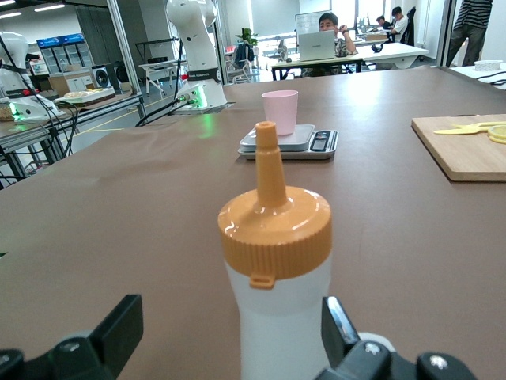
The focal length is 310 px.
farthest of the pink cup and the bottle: pink cup
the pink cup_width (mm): 66
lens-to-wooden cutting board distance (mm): 502
